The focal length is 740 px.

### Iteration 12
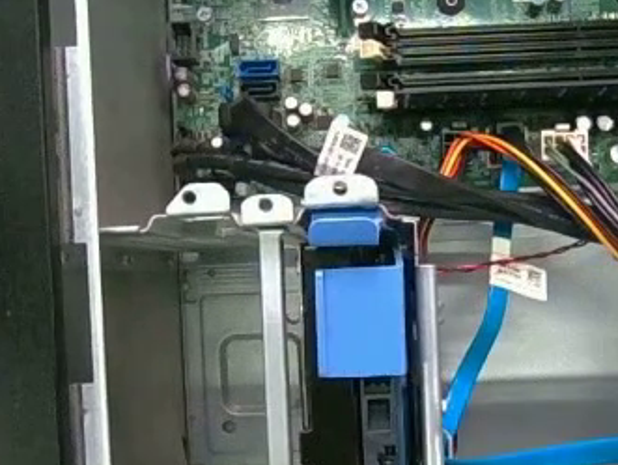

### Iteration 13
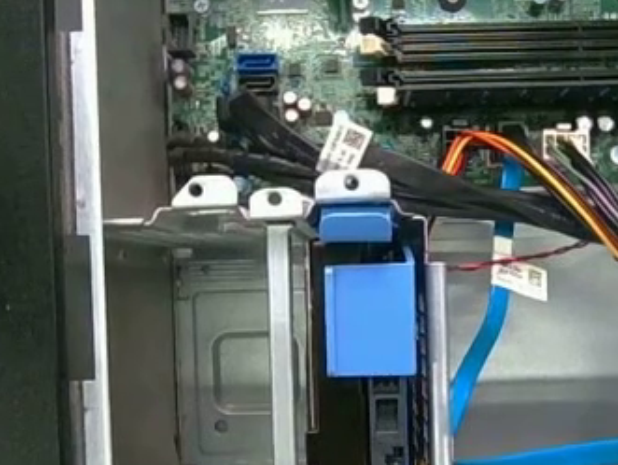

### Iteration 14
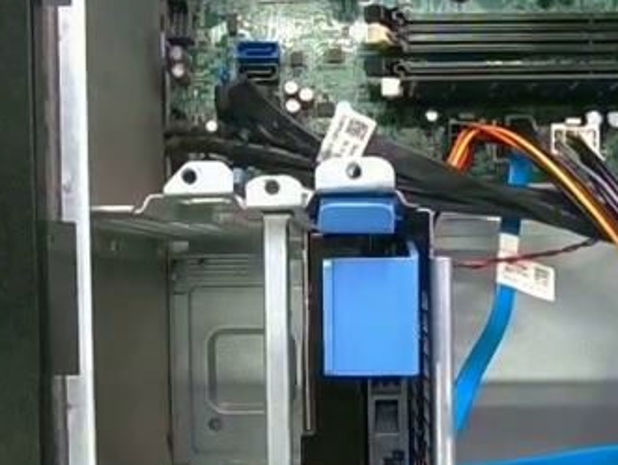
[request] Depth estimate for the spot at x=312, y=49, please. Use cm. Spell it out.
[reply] Thirty-one centimetres.
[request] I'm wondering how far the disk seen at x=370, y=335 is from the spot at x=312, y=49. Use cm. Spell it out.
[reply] Eighteen centimetres.
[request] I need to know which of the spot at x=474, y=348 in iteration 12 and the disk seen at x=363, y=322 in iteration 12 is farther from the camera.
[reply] The spot at x=474, y=348 in iteration 12.
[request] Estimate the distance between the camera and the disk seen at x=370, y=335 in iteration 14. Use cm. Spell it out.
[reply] Sixteen centimetres.
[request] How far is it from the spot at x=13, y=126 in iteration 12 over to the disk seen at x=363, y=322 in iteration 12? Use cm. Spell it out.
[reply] Nine centimetres.
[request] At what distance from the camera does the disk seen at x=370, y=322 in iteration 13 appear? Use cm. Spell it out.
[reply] Seventeen centimetres.
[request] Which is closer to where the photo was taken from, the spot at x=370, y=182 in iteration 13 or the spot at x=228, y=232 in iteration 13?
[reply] The spot at x=370, y=182 in iteration 13.
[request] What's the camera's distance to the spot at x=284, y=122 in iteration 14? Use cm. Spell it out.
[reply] Twenty-five centimetres.
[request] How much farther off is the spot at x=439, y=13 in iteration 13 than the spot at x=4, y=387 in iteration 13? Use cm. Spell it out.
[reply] Sixteen centimetres.
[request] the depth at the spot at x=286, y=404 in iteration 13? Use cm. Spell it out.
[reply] Seventeen centimetres.
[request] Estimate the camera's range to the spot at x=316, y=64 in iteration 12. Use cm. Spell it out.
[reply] Thirty-two centimetres.
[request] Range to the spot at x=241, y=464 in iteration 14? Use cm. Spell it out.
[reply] Thirty-one centimetres.
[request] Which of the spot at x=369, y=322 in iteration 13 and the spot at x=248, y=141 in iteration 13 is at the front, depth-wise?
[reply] The spot at x=369, y=322 in iteration 13.
